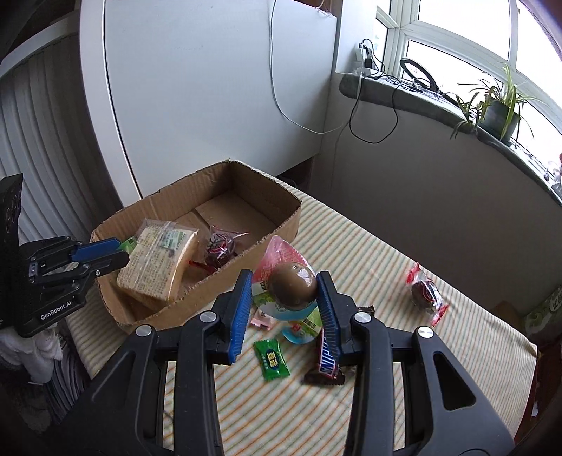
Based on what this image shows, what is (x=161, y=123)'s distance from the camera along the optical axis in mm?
304

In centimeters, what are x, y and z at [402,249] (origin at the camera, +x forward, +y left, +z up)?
(70.0, -43.9, -10.2)

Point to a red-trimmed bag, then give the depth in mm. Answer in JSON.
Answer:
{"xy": [220, 245], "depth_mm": 248}

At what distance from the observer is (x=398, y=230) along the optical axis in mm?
679

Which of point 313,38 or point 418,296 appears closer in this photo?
point 418,296

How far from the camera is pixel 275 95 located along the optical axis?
46.8cm

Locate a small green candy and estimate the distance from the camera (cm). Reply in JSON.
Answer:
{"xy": [272, 359], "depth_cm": 18.9}

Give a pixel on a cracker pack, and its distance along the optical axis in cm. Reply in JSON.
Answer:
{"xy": [158, 259], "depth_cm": 21.7}

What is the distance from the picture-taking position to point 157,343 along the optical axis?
60 mm

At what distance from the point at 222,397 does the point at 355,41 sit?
3.128 feet

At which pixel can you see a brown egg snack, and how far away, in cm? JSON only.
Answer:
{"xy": [292, 287], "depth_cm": 10.7}

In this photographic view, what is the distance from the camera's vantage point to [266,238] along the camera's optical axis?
228 mm

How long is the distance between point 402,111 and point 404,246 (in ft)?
1.509

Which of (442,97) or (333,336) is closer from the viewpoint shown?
(333,336)

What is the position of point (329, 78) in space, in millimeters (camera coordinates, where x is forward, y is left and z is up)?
(577, -154, 461)

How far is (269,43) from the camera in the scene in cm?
35.6

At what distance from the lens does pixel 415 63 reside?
717 mm

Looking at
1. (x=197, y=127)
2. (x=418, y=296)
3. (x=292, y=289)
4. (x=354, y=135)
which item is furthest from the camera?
(x=354, y=135)

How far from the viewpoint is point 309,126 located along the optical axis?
2.096ft

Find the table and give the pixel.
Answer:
(316,415)

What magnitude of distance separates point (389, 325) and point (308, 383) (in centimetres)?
12.1

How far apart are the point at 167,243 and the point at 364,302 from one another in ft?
0.827
